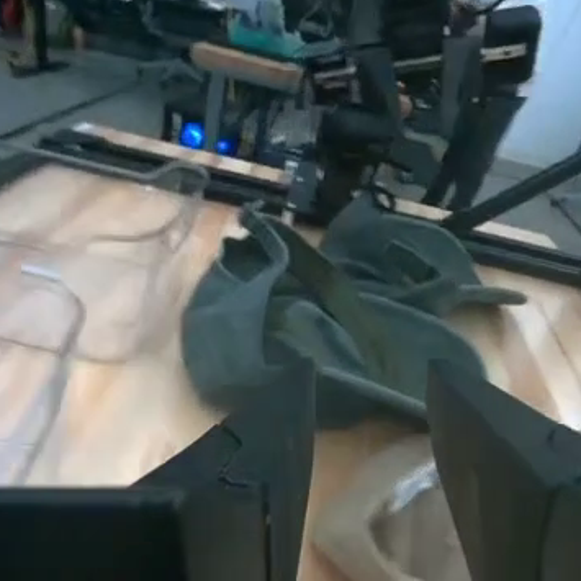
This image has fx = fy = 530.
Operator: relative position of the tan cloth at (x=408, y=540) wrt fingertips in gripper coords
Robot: 3.3 cm to the right; 16.5 cm down; 12.2 cm forward.
